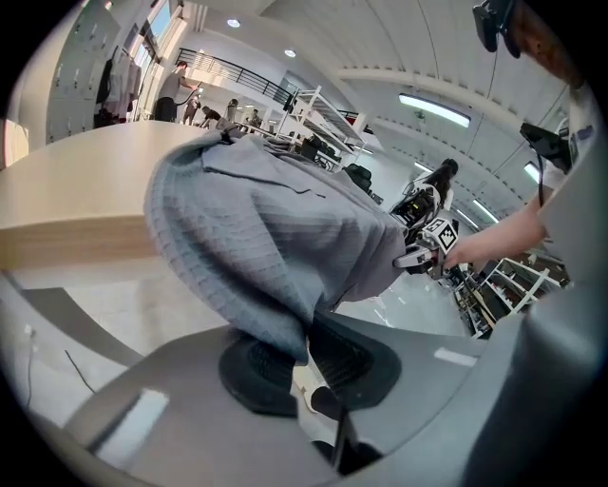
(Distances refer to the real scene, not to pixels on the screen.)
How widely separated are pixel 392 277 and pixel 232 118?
4145mm

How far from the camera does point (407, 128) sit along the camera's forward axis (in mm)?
2603

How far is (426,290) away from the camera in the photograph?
7.041 feet

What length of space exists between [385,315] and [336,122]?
3546mm

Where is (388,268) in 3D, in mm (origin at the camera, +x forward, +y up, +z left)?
(345, -77, -231)

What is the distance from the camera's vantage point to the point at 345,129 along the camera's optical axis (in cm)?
275.7

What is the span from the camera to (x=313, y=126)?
228.1cm

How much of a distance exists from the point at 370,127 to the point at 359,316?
5117 millimetres

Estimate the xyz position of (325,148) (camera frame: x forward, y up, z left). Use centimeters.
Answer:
(273.7, 194.9, -50.4)

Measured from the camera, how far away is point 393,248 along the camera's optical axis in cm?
34.1

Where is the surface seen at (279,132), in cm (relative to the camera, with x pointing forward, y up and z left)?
(235.6, 206.2, 42.2)

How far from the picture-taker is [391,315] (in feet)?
4.266

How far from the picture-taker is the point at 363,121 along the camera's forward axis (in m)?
2.980

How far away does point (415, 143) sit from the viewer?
2.897m

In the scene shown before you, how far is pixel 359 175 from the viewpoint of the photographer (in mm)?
2451
